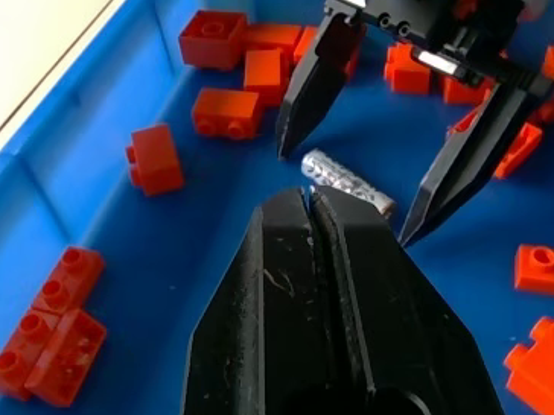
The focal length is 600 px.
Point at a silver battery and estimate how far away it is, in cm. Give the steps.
Position in the image: (318, 166)
Edge pixels: (303, 157), (391, 215)
Apparent span = sqrt((391 - 303)^2 + (215 - 157)^2) = 105 px
Actual span: about 4.5 cm
Depth = focal length * actual span / apparent span = 600 * 4.5 / 105 = 25.7 cm
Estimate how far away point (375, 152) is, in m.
0.27
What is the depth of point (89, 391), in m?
0.21
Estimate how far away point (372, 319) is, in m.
0.06
